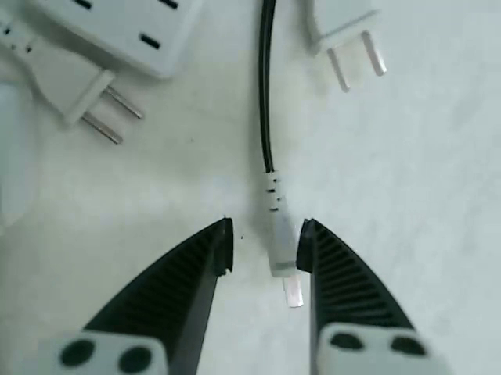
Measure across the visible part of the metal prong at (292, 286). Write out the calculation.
Physical size ≈ 1.5 cm
Opposite edges: (290, 275), (297, 307)
Size in the image = √((297 - 290)² + (307 - 275)²) = 33 px
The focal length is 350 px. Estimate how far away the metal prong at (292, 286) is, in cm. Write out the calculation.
Distance from the camera = focal length × physical size / size in the image = 350 × 1.5 / 33 = 15.9 cm
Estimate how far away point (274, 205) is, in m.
0.145
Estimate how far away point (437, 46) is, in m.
0.129
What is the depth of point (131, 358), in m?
0.071
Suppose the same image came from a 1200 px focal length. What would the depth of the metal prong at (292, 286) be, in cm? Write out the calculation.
Distance from the camera = focal length × physical size / size in the image = 1200 × 1.5 / 33 = 54.5 cm
